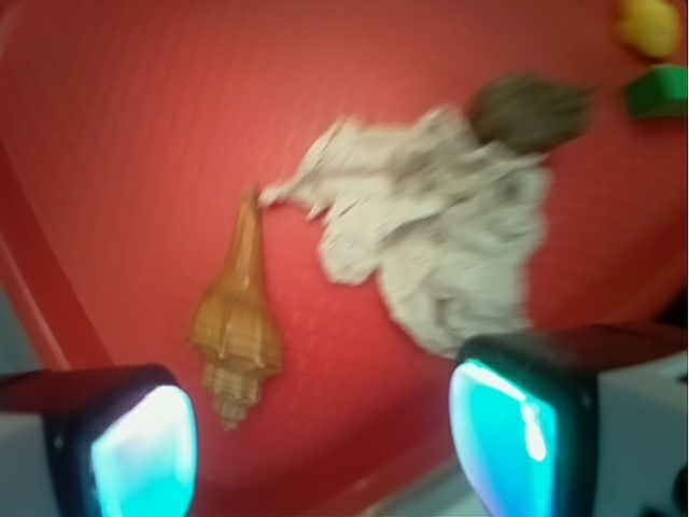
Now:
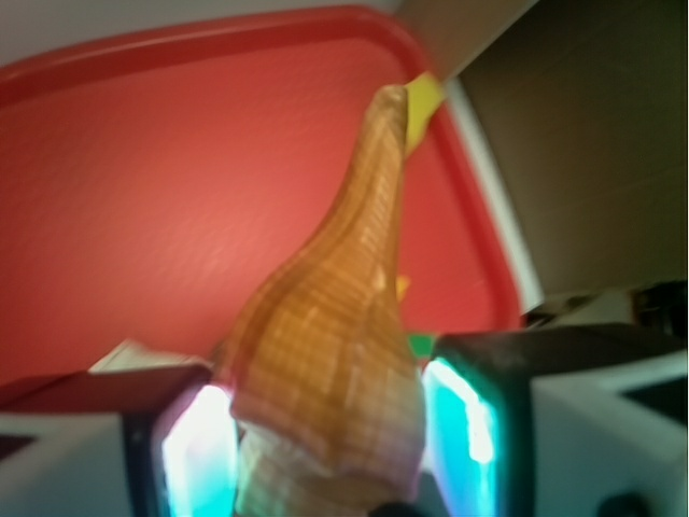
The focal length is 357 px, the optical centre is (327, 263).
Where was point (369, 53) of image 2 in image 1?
out of view
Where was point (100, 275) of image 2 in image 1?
[310, 57]
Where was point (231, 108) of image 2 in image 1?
out of view
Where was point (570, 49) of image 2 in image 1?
out of view
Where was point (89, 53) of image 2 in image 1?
out of view
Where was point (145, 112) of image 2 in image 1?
out of view
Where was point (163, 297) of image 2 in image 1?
[399, 74]
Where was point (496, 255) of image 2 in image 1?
out of view
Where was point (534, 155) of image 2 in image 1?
out of view
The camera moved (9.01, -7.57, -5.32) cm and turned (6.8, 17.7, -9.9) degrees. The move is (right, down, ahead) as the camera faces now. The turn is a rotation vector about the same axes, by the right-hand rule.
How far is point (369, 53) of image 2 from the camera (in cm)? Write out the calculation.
Match in image 1: out of view, so can't triangulate
Depth ~ 26.5 cm
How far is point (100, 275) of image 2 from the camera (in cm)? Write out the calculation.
Match in image 1: (310, 57)
Lens distortion: too large to triangulate
Depth ~ 19.4 cm
